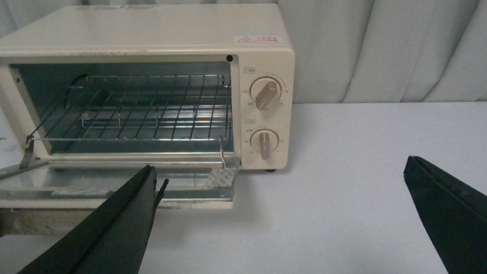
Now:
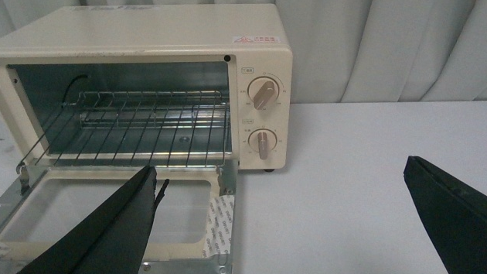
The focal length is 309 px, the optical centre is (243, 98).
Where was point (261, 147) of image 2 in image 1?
[263, 147]
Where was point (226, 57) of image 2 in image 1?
[228, 57]
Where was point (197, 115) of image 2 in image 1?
[199, 115]
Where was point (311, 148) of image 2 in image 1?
[312, 149]
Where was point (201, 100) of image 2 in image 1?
[203, 99]
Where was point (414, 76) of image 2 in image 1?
[416, 76]
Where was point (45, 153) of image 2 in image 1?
[48, 153]
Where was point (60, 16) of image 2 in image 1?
[62, 15]
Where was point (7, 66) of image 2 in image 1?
[9, 65]
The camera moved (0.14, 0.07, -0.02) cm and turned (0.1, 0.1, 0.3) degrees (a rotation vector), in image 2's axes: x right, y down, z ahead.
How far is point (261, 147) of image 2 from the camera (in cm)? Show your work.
Same point in image 1: (263, 147)
Lens distortion: small
With the camera's turn undone = (263, 147) rotated by (-0.1, -0.1, -0.3) degrees = (263, 147)
Disparity in x = 263 - 261 = 2 px, too small to triangulate
Estimated depth ~ 39.0 cm
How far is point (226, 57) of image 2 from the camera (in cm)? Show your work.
Same point in image 1: (228, 57)
Lens distortion: small
With the camera's turn undone = (228, 57) rotated by (-0.1, -0.1, -0.3) degrees = (227, 58)
Disparity in x = 227 - 226 = 1 px, too small to triangulate
Estimated depth ~ 34.4 cm
